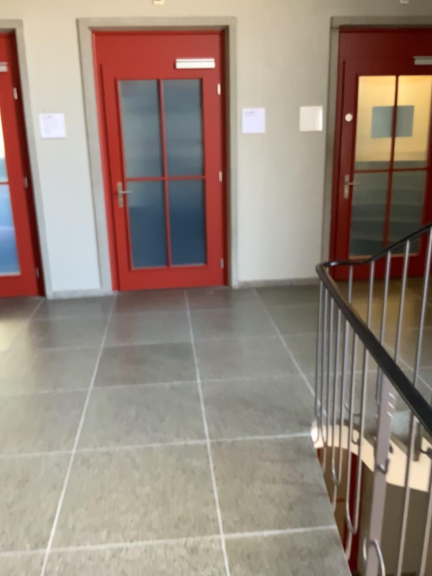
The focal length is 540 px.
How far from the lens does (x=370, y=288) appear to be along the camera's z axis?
128 inches

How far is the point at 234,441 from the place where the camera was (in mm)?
2792

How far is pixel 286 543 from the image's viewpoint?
2120mm

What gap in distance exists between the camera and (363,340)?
5.89ft

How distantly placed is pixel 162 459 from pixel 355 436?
104 cm

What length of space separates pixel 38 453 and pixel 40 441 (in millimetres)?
111

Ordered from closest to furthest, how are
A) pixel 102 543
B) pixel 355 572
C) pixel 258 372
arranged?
1. pixel 355 572
2. pixel 102 543
3. pixel 258 372

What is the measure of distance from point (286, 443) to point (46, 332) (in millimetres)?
2339

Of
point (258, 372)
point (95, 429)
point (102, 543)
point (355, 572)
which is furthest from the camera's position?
point (258, 372)

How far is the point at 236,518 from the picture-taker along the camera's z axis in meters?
2.26

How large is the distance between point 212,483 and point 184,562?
466mm

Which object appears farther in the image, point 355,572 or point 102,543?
point 102,543

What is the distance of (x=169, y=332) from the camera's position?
4275 millimetres

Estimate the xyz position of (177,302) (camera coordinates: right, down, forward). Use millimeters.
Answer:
(-358, 139, 4972)

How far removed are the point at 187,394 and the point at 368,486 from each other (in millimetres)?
1663

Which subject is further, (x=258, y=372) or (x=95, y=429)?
(x=258, y=372)

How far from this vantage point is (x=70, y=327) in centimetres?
440

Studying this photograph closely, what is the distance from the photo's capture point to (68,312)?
4.76 metres

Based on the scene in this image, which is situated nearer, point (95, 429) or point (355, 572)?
point (355, 572)

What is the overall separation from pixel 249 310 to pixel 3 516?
2.81m

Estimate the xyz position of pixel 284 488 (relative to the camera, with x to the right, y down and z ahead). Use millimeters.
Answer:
(306, 904, 2431)

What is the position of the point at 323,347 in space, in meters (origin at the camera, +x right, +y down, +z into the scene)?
(0.47, 0.26, 2.36)

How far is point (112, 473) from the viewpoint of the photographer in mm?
2552
